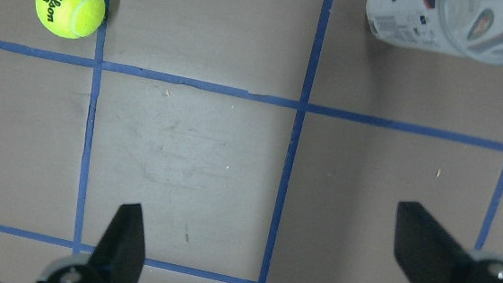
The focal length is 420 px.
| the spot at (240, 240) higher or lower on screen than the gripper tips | lower |
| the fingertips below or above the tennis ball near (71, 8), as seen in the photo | below |
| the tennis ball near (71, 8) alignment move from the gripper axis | 18 centimetres left, 8 centimetres up |
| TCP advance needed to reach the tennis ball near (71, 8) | 26 centimetres |
